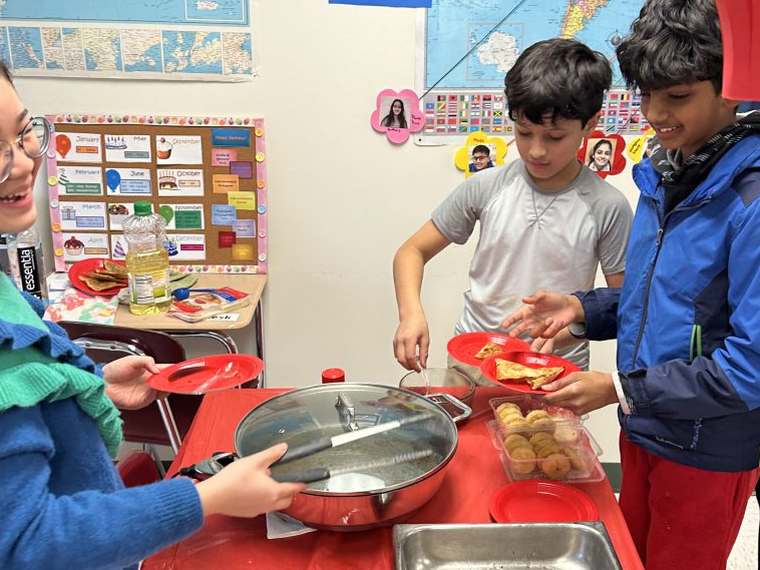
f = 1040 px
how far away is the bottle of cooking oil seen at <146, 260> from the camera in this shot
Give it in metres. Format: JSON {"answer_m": 2.46}
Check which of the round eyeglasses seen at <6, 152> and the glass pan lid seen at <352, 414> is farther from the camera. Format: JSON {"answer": "glass pan lid"}
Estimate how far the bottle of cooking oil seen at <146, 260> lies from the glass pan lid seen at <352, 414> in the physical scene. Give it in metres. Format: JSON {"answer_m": 1.07}
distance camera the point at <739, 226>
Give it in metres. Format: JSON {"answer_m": 1.50}
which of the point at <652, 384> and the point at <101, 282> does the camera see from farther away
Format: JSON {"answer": "point at <101, 282>"}
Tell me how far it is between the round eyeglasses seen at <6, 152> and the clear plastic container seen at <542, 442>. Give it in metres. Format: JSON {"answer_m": 0.91}
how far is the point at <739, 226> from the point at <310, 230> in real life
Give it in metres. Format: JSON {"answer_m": 1.40}
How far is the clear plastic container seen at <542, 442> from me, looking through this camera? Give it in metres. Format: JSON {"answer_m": 1.61}
